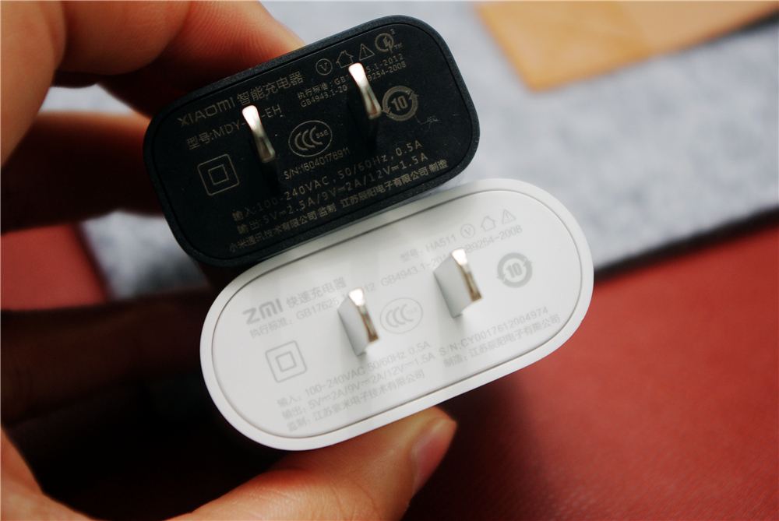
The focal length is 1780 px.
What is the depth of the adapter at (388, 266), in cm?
23.1
